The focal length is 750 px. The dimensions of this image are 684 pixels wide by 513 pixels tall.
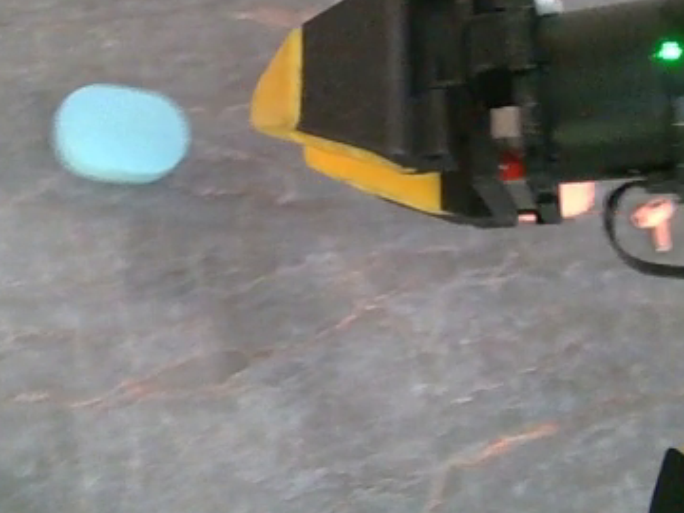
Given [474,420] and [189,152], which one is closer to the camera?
[189,152]

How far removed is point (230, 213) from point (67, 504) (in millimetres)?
151

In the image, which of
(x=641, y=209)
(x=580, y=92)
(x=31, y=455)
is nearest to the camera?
(x=580, y=92)

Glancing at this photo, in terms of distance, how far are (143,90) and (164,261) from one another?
3.39 inches

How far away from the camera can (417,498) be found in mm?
386

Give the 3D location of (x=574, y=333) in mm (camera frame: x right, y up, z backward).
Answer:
(135, -44, -455)

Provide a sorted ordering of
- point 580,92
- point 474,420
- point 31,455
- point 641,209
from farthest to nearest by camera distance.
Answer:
point 641,209 > point 474,420 > point 31,455 > point 580,92

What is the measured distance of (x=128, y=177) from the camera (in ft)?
1.085

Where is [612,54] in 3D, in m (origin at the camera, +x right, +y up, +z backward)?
(0.080, 0.060, -0.226)

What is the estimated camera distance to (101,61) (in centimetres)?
35.0

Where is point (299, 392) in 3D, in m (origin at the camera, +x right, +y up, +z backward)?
(-0.022, -0.066, -0.367)

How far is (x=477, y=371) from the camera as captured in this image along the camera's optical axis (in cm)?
41.8

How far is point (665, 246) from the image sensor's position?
1.643ft

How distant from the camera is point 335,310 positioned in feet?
1.261

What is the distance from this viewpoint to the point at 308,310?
37.8cm

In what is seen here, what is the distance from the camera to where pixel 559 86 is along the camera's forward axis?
230mm

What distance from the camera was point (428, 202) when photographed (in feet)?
0.962

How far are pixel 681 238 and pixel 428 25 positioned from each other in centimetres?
34.6

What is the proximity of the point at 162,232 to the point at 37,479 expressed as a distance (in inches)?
4.76

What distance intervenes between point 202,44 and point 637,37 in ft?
0.737

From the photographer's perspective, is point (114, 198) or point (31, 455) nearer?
point (31, 455)

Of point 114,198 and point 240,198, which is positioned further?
point 240,198

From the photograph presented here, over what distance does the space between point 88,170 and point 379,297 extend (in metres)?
0.164
